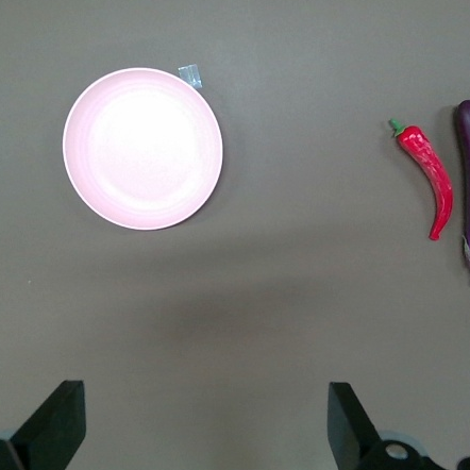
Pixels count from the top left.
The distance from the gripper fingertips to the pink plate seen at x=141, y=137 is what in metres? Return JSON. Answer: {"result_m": 0.415}
